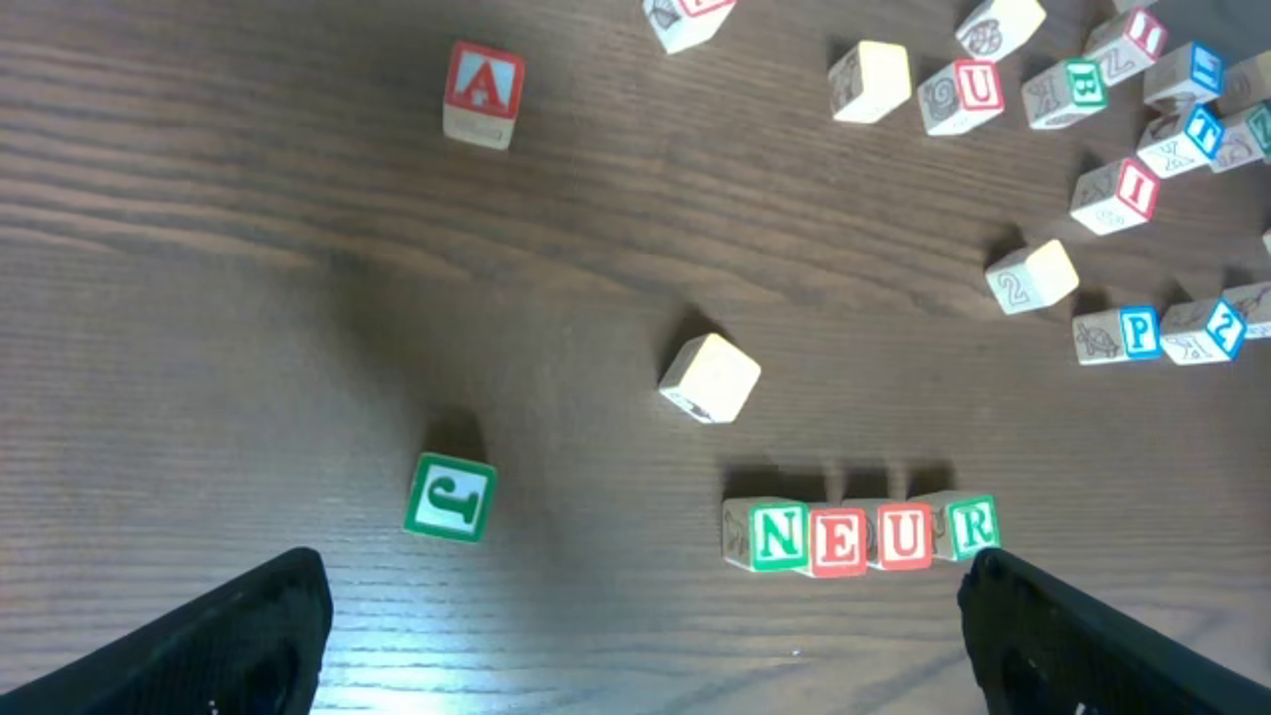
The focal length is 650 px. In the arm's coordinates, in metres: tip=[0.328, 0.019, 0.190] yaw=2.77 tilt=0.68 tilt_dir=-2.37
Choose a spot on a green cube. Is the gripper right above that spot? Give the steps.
Green cube: pixel (451, 493)
Going straight down, the gripper lands at: (493, 500)
Gap right in the image ≈ -0.020 m
Gap up in the image ≈ 0.004 m
Image right, in the arm's axes = (cos(yaw), sin(yaw)) = (cos(2.77), sin(2.77)) = (-0.932, 0.363)
Image up, in the arm's axes = (-sin(yaw), cos(yaw)) = (-0.363, -0.932)
Move = gap right · image right + gap up · image up = -0.020 · (-0.932, 0.363) + 0.004 · (-0.363, -0.932) = (0.017, -0.011) m
Goal = tip + move = (0.328, 0.019) + (0.017, -0.011) = (0.345, 0.008) m
Distance to move = √(0.017² + (-0.011)²) = 0.02025 m
Lined up (within 0.02 m)? 0.02025 ≥ 0.02, so no
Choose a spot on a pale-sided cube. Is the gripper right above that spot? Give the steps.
Pale-sided cube: pixel (870, 86)
Going straight down, the gripper lands at: (493, 500)
Gap right in the image ≈ 0.180 m
Gap up in the image ≈ 0.211 m
Image right, in the arm's axes = (cos(yaw), sin(yaw)) = (cos(2.77), sin(2.77)) = (-0.932, 0.363)
Image up, in the arm's axes = (-sin(yaw), cos(yaw)) = (-0.363, -0.932)
Move = gap right · image right + gap up · image up = 0.180 · (-0.932, 0.363) + 0.211 · (-0.363, -0.932) = (-0.244, -0.131) m
Goal = tip + move = (0.328, 0.019) + (-0.244, -0.131) = (0.084, -0.112) m
Distance to move = √((-0.244)² + (-0.131)²) = 0.277 m
Lined up (within 0.02 m)? 0.277 ≥ 0.02, so no
